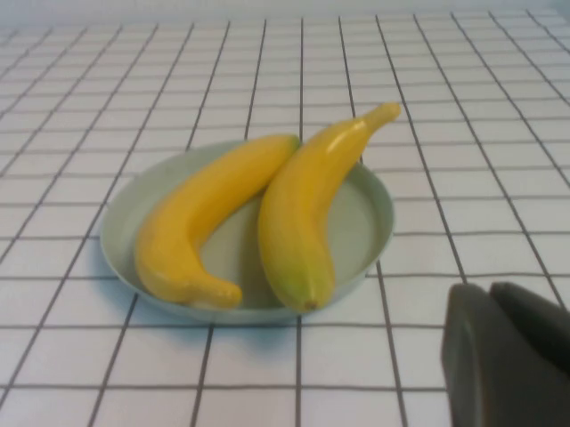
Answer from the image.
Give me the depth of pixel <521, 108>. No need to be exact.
50 cm
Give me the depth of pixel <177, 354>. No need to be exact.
29 cm
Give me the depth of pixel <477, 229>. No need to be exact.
36 cm
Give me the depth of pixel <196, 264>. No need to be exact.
30 cm
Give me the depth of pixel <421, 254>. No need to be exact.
34 cm
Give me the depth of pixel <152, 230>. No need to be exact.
32 cm
